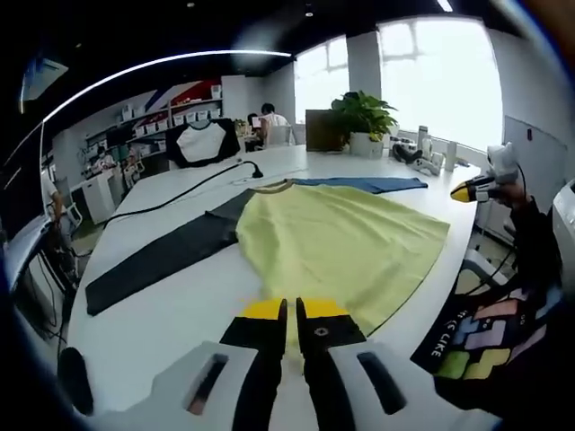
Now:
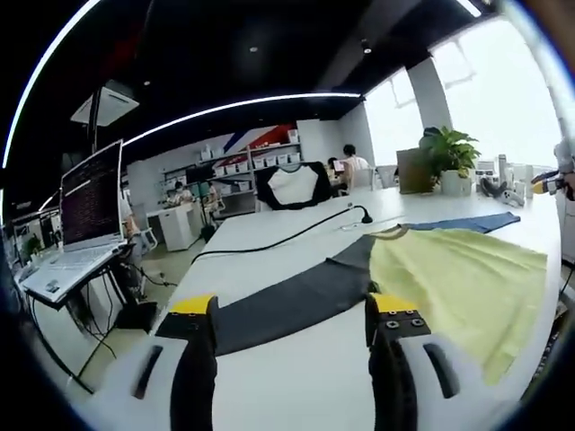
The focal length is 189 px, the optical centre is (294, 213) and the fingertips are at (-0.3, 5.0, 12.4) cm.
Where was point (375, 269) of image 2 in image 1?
[243, 220]
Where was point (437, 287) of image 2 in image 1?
[295, 239]
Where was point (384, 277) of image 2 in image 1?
[246, 228]
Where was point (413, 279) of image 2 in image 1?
[273, 230]
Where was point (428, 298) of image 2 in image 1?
[280, 248]
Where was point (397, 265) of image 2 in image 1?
[263, 216]
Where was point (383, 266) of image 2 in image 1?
[250, 217]
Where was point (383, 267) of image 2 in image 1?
[250, 218]
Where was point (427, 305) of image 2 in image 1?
[277, 255]
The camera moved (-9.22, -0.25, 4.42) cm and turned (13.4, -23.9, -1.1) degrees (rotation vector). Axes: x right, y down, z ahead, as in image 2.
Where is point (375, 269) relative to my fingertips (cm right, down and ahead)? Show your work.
Match in image 1: (243, 220)
Lens distortion: too large to triangulate
Depth by eye ≈ 29.2 cm
Right of the camera ≈ 14.0 cm
Down from the camera ≈ 9.7 cm
Offset = (right, down, depth) - fingertips = (14.0, 9.7, 29.2) - (-0.3, 5.0, 12.4) = (14.3, 4.7, 16.8) cm
If I closed now, would that point be between the fingertips? no
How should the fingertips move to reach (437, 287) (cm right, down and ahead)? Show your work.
Match in image 1: (295, 239)
Lens distortion: too large to triangulate
Depth by eye ≈ 19.9 cm
Right of the camera ≈ 20.7 cm
Down from the camera ≈ 10.8 cm
Offset = (right, down, depth) - fingertips = (20.7, 10.8, 19.9) - (-0.3, 5.0, 12.4) = (21.0, 5.8, 7.5) cm
If I closed now, would that point be between the fingertips? no
